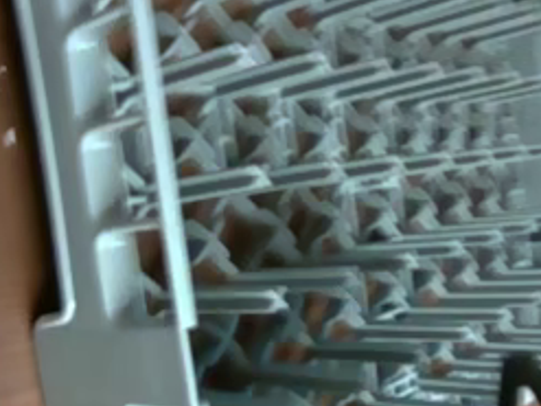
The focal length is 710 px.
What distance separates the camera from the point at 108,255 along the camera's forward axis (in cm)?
28.9

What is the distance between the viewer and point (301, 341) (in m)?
0.432

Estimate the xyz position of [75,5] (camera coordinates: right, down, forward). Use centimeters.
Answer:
(-7.5, -7.7, 29.0)

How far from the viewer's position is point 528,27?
590 mm

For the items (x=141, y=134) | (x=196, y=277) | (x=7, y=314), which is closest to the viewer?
(x=141, y=134)

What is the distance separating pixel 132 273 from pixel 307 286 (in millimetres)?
122

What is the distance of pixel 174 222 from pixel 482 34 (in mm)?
390

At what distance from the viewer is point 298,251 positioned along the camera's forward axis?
43.4 centimetres

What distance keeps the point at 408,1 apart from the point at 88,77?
0.293m

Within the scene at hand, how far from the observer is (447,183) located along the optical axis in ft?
1.844

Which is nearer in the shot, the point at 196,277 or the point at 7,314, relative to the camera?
the point at 7,314

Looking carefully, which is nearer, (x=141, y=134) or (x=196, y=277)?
(x=141, y=134)

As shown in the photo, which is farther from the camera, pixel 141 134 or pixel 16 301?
pixel 16 301

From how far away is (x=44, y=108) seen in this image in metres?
0.302

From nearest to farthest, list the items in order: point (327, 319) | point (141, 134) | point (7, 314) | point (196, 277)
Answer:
point (141, 134) → point (7, 314) → point (196, 277) → point (327, 319)

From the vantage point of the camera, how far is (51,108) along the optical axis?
29.9cm

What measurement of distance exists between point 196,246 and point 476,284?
0.301 m

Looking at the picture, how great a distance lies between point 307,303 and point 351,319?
0.121 ft

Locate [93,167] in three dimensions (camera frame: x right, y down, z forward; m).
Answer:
(-0.069, -0.013, 0.289)

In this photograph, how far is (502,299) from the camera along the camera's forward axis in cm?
57.3

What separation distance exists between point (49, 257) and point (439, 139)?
32.6cm

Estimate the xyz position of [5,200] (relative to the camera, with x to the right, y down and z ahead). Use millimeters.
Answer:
(-116, 0, 324)

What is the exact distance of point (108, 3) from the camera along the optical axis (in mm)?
282
